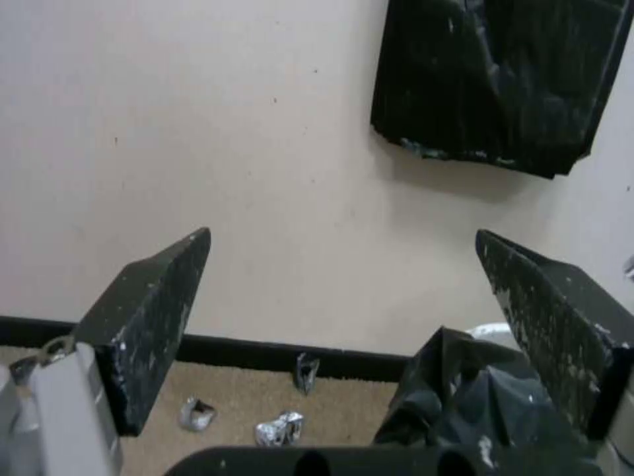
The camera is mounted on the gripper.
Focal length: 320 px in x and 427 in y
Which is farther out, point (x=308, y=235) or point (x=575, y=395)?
point (x=308, y=235)

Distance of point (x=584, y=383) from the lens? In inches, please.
3

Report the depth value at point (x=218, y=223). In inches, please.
23

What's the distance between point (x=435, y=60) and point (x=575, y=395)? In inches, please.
18

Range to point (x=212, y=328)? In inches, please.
27

